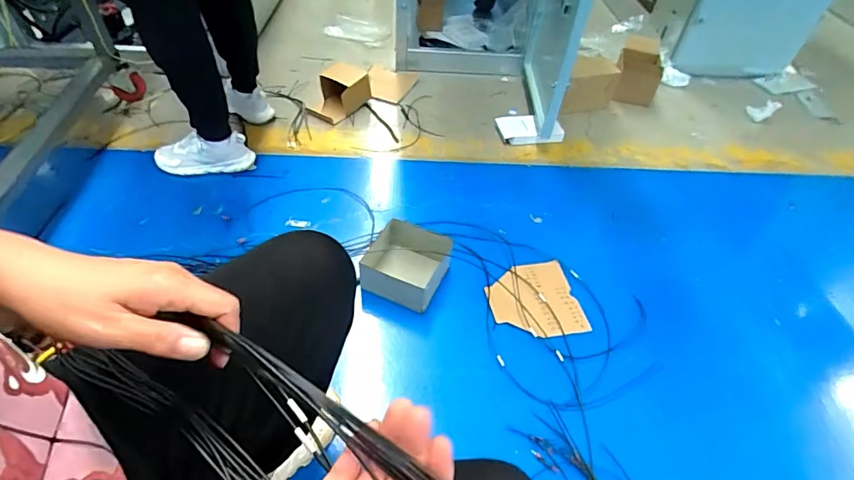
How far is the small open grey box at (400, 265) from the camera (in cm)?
101.4
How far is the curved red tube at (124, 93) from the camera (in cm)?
138.0
